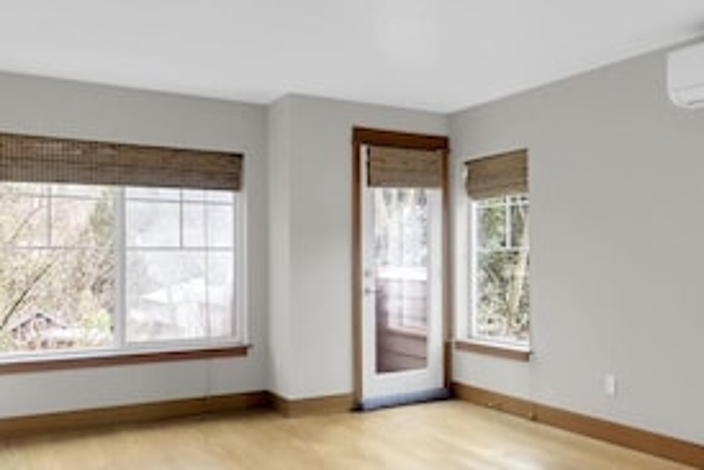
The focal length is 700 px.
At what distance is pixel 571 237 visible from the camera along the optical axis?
473 centimetres

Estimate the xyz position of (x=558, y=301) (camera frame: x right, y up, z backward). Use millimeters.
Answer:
(1466, -467, -4834)

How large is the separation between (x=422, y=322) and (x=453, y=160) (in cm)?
140

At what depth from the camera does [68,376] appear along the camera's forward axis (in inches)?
196

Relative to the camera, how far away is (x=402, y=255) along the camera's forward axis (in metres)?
5.87

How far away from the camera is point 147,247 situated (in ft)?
17.5

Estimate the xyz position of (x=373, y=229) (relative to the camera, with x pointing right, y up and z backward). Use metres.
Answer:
(0.20, 0.04, -5.71)

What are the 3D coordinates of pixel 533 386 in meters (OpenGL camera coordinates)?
(1.34, -1.10, -5.05)

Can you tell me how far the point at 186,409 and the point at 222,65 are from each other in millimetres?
2538

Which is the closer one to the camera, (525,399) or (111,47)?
(111,47)

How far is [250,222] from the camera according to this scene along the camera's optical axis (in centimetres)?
564

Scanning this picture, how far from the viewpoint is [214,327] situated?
18.5 feet

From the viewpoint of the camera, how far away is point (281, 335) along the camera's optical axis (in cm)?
540

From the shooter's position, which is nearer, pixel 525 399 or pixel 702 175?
pixel 702 175

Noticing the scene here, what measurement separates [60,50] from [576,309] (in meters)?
3.63

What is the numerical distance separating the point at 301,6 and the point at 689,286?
2.61 metres

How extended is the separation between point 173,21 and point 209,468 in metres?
2.46

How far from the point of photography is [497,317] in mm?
5604

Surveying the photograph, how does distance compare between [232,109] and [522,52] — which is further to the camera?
[232,109]

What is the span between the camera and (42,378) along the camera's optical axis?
4.91 m

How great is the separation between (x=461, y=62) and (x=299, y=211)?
1683mm

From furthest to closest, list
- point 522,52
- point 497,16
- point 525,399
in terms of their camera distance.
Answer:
point 525,399 > point 522,52 > point 497,16

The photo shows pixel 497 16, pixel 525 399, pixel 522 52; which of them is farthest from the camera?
pixel 525 399
